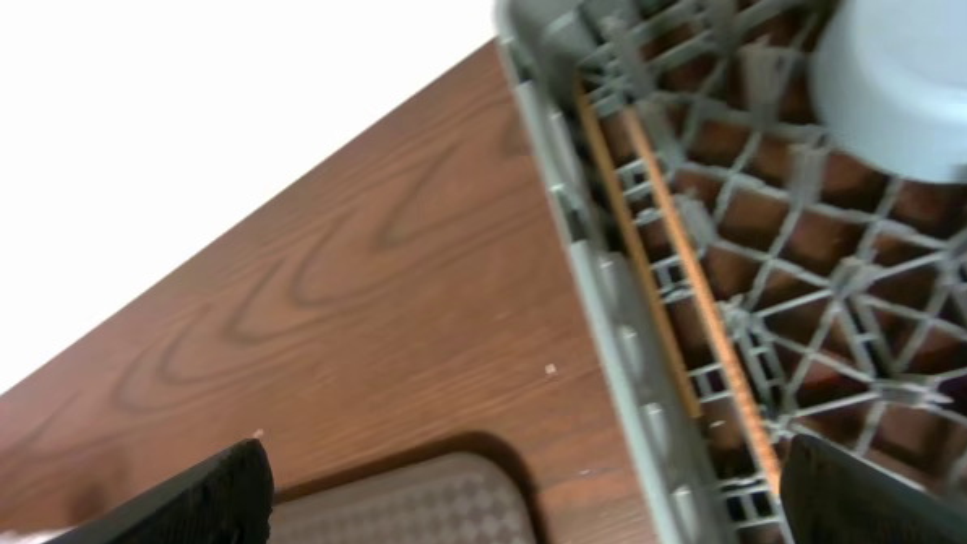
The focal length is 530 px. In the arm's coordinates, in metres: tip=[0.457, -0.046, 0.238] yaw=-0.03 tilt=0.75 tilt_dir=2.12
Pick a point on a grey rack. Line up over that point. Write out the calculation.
Grey rack: pixel (964, 267)
Going straight down, the gripper lands at: (700, 419)
Error right in the picture ≈ 0.126 m
Error up in the picture ≈ 0.075 m
Picture right, in the arm's axes = (cos(yaw), sin(yaw)) = (cos(-0.03), sin(-0.03)) = (1.000, -0.030)
Picture up, in the arm's axes = (-sin(yaw), cos(yaw)) = (0.030, 1.000)
Move = error right · picture right + error up · picture up = 0.126 · (1.000, -0.030) + 0.075 · (0.030, 1.000) = (0.128, 0.071) m
New position = tip + move = (0.457, -0.046) + (0.128, 0.071) = (0.585, 0.025) m
Length of the move = √(0.128² + 0.071²) = 0.146 m
Already lined up (within 0.02 m)? 0.146 ≥ 0.02, so no
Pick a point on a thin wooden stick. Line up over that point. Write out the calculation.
Thin wooden stick: pixel (708, 310)
Going straight down, the gripper lands at: (700, 419)
Error right in the picture ≈ 0.008 m
Error up in the picture ≈ 0.059 m
Picture right, in the arm's axes = (cos(yaw), sin(yaw)) = (cos(-0.03), sin(-0.03)) = (1.000, -0.030)
Picture up, in the arm's axes = (-sin(yaw), cos(yaw)) = (0.030, 1.000)
Move = error right · picture right + error up · picture up = 0.008 · (1.000, -0.030) + 0.059 · (0.030, 1.000) = (0.010, 0.059) m
New position = tip + move = (0.457, -0.046) + (0.010, 0.059) = (0.467, 0.013) m
Length of the move = √(0.010² + 0.059²) = 0.060 m
Already lined up (within 0.02 m)? 0.060 ≥ 0.02, so no
